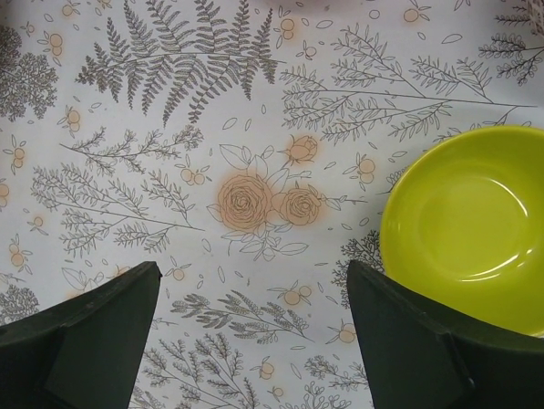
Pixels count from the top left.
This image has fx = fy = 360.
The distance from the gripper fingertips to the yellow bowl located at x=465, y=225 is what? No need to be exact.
Something like 6 in.
